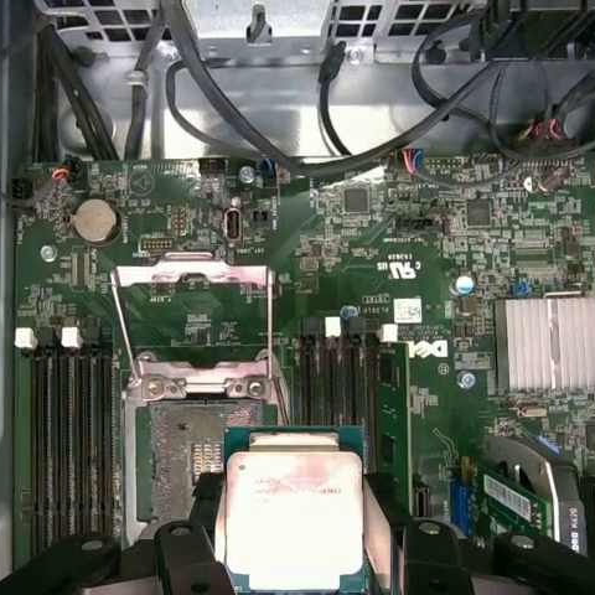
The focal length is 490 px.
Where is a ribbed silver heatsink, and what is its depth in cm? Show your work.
Location: (549, 343)
Endpoints: (549, 298), (551, 390)
Apparent size = sqrt((551 - 549)^2 + (390 - 298)^2) = 92 px
True size ≈ 4.1 cm
Distance from the camera = focal length * true size / apparent size = 490 * 4.1 / 92 = 21.8 cm
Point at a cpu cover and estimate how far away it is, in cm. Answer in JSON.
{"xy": [193, 265], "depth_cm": 22.7}
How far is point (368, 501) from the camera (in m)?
0.14
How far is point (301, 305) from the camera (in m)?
0.23
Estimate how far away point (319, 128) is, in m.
0.25
